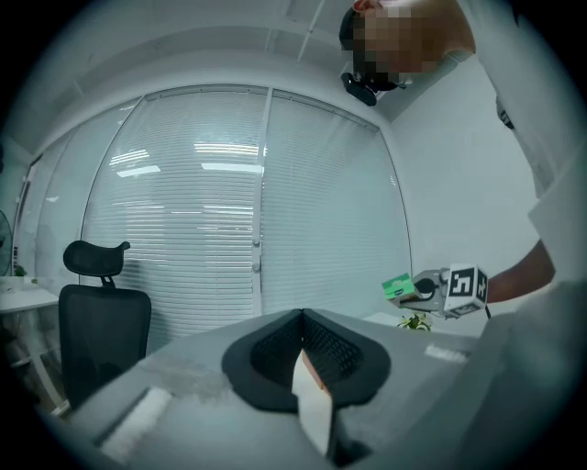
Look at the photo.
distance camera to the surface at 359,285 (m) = 0.686
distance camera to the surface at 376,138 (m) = 0.919
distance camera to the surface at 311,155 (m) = 0.710
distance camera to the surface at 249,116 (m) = 0.638
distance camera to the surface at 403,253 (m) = 0.815
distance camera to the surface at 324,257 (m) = 0.651
